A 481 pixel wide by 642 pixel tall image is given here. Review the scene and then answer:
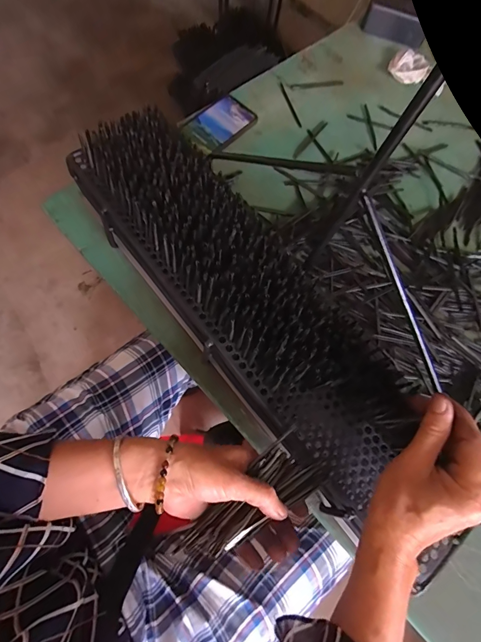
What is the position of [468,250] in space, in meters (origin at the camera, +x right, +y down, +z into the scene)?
(0.370, -0.114, 0.573)

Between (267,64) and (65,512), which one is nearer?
(65,512)

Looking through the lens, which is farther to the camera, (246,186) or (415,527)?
(246,186)

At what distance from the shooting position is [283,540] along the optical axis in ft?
0.997

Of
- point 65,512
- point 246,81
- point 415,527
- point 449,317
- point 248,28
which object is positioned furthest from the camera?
point 248,28

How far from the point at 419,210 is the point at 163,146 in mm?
428

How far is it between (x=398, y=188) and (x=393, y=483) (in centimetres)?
50.1

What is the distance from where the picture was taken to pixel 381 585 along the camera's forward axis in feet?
0.819

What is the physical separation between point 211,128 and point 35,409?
52.0 cm

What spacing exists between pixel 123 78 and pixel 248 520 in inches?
62.97

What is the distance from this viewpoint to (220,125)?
0.611 metres

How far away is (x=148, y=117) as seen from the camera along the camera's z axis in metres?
0.438

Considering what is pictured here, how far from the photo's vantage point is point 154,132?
433mm

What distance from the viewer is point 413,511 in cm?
25.4

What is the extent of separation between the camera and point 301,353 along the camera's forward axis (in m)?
0.350

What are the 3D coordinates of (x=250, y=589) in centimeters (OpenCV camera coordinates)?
(1.2, 31.5, 41.5)

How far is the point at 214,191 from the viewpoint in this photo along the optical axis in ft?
1.339

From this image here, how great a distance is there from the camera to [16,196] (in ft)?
4.099

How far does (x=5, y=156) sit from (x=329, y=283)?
1.458 metres

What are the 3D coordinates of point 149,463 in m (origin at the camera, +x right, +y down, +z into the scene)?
(-0.075, 0.118, 0.293)

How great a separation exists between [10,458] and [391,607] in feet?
0.994

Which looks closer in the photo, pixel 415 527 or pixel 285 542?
pixel 415 527

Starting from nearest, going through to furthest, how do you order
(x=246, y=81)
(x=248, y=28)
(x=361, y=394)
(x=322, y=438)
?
1. (x=361, y=394)
2. (x=322, y=438)
3. (x=246, y=81)
4. (x=248, y=28)
